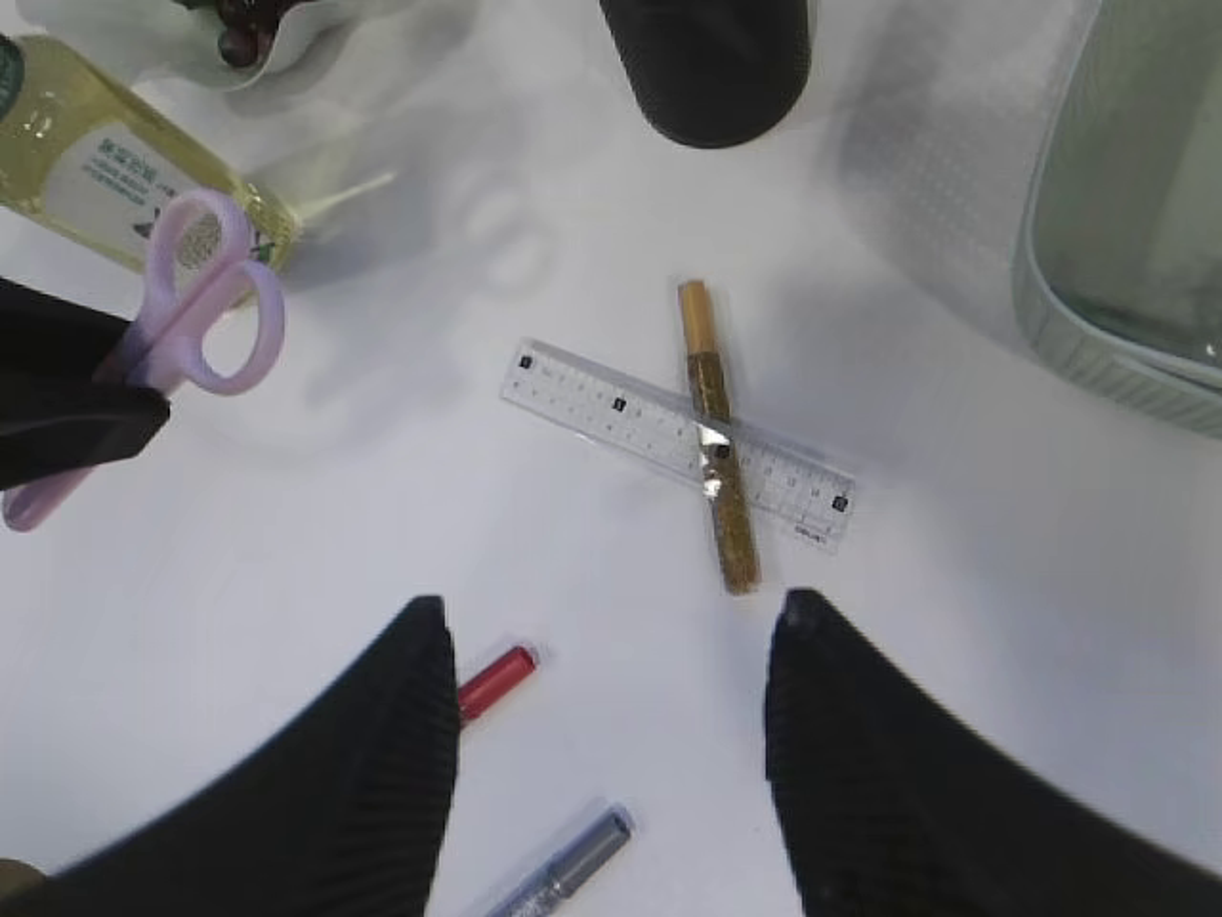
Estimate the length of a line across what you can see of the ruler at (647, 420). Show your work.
Real size ≈ 15.9 cm
Edges: (513, 358), (850, 516)
Apparent size = √((850 - 513)² + (516 - 358)²) = 372 px
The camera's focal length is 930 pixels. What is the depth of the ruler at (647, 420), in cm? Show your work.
Distance = focal length · real size / apparent size = 930 · 15.9 / 372 = 39.8 cm
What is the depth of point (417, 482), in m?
0.41
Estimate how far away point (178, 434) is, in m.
0.45
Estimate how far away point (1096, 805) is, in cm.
32.6
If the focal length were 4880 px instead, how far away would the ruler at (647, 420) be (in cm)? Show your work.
Distance = focal length · real size / apparent size = 4880 · 15.9 / 372 = 208.6 cm
